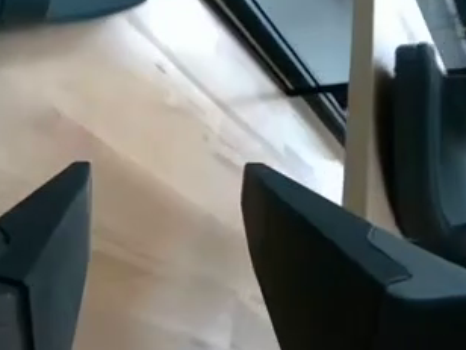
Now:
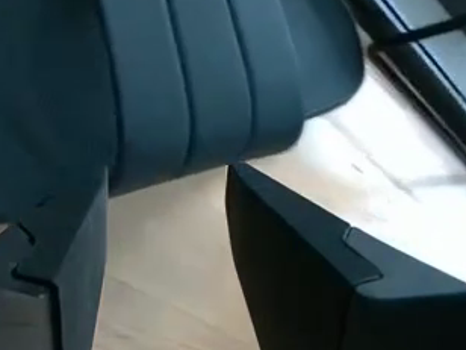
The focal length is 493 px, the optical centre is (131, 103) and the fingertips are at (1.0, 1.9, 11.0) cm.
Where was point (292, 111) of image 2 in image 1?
out of view
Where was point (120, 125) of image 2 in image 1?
out of view
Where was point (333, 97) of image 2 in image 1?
[124, 0]
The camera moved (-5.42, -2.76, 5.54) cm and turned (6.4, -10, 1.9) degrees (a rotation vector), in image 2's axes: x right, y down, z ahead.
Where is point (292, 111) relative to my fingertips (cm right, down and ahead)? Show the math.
In image 1: out of view, so can't triangulate
Depth by eye ≈ 15.6 cm
Right of the camera = (x − centre x) × depth / focal length = (292 − 131) × 15.6 / 493 = 5.1 cm
Down from the camera = (y − centre y) × depth / focal length = (111 − 103) × 15.6 / 493 = 0.3 cm
Offset = (right, down, depth) − fingertips = (5.1, 0.3, 15.6) − (1.0, 1.9, 11.0) = (4.1, -1.6, 4.6) cm
Between the fingers? no
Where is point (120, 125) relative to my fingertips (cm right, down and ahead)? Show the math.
In image 1: out of view, so can't triangulate
Depth by eye ≈ 13.2 cm
Right of the camera = (x − centre x) × depth / focal length = (120 − 131) × 13.2 / 493 = -0.3 cm
Down from the camera = (y − centre y) × depth / focal length = (125 − 103) × 13.2 / 493 = 0.6 cm
Offset = (right, down, depth) − fingertips = (-0.3, 0.6, 13.2) − (1.0, 1.9, 11.0) = (-1.3, -1.3, 2.2) cm
Between the fingers? no
